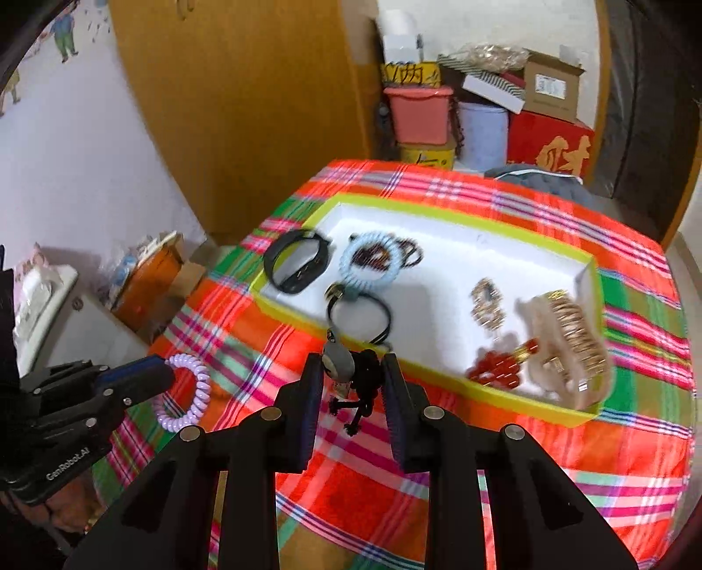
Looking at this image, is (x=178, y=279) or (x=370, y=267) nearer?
(x=370, y=267)

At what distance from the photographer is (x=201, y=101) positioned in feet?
1.860

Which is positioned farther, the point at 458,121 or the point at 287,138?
the point at 458,121

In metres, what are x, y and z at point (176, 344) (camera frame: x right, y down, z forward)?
(-0.175, 0.051, 0.230)

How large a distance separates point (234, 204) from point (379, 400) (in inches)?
38.53

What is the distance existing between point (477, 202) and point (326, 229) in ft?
0.601

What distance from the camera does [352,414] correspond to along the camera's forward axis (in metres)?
0.170

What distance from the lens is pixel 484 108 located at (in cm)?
64.2

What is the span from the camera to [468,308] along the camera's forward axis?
203 millimetres

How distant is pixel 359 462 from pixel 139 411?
21.7cm

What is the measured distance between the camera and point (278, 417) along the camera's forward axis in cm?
7.7

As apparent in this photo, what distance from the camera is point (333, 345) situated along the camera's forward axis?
11.9 centimetres

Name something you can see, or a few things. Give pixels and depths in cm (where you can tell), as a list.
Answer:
- light-blue spiral tie (373, 263)
- black band (296, 265)
- yellow-rimmed white tray (461, 388): 15.2 cm
- black cord charm (367, 379)
- black hair tie (360, 316)

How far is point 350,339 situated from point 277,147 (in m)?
0.722

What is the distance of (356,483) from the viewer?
5.49 inches

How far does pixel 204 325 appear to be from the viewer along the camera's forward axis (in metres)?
0.239

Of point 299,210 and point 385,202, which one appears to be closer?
point 385,202

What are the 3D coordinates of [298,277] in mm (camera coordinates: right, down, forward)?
(-46, -15, 241)
